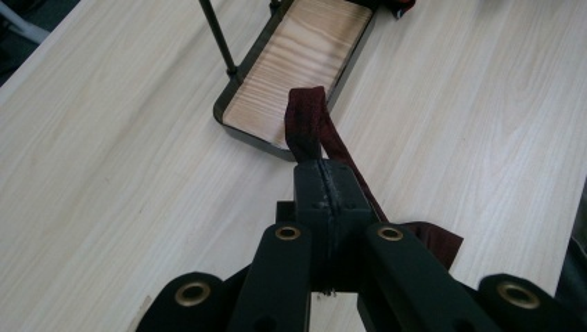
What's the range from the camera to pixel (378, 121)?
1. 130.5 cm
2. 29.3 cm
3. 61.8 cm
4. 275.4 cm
2.
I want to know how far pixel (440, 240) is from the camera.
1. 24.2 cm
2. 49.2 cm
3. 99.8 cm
1.
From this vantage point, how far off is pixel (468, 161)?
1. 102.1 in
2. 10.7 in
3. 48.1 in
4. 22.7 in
2.
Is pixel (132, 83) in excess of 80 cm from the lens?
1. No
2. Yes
1.
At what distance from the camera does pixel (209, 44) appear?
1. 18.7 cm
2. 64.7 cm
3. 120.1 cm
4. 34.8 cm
4.
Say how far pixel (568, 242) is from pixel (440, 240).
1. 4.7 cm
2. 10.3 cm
2.
